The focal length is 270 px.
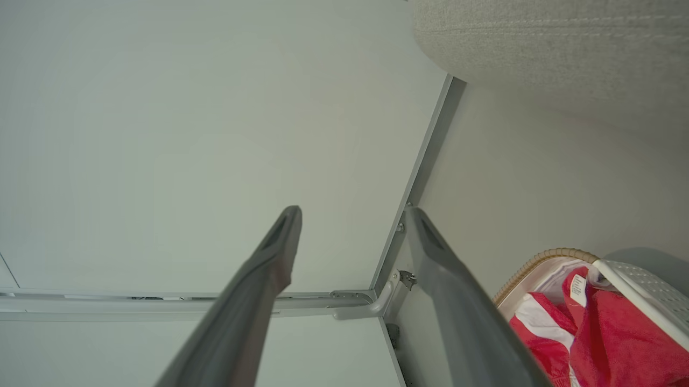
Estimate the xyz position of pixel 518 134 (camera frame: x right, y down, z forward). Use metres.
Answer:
(0.387, -0.175, 0.582)

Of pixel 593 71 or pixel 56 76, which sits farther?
pixel 56 76

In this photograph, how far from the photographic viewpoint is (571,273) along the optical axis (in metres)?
0.342

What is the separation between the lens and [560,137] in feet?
1.611

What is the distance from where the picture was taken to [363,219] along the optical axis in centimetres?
94.4

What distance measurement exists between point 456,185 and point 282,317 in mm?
736

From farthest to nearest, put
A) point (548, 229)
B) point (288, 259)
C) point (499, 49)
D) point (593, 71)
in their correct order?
point (548, 229)
point (499, 49)
point (593, 71)
point (288, 259)

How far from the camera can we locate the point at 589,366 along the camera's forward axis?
10.12 inches

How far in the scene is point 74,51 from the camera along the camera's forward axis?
513 millimetres

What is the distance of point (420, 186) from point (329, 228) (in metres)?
0.370

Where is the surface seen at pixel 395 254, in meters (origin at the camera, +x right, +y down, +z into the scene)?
(0.217, 0.178, 1.134)

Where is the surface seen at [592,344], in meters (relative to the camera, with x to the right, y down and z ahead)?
(0.262, 0.140, 0.265)

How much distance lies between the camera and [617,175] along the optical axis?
399 mm

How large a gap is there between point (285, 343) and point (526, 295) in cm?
73.3

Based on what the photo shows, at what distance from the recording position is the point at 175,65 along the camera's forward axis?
577 millimetres

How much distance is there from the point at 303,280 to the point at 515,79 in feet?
3.157

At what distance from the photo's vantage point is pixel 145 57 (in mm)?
554

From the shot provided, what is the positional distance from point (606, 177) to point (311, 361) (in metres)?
0.860

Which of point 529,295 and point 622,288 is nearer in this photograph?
point 622,288

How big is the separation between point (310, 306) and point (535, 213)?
2.740 ft

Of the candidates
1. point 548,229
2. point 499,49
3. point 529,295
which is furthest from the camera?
point 548,229

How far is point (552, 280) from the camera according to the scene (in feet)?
1.244

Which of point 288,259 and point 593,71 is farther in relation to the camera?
point 593,71
